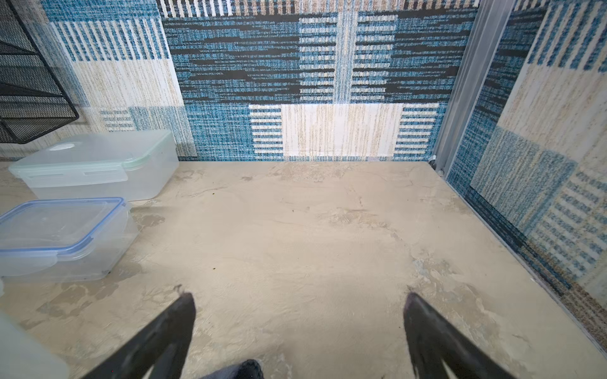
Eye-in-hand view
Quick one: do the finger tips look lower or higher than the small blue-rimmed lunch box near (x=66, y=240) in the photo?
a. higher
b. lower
b
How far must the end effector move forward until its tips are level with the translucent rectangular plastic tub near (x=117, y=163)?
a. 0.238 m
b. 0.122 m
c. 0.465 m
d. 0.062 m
a
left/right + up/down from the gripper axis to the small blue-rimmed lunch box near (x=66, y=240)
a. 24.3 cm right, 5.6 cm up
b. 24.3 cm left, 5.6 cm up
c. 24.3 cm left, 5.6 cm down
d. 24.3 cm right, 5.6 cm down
c
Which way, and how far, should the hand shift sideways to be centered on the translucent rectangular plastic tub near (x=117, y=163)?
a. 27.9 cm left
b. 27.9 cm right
a
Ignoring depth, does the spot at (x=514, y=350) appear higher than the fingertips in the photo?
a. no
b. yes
a
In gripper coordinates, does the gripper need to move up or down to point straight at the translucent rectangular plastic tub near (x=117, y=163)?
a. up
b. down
b
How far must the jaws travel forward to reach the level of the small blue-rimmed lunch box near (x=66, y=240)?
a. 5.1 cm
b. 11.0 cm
b
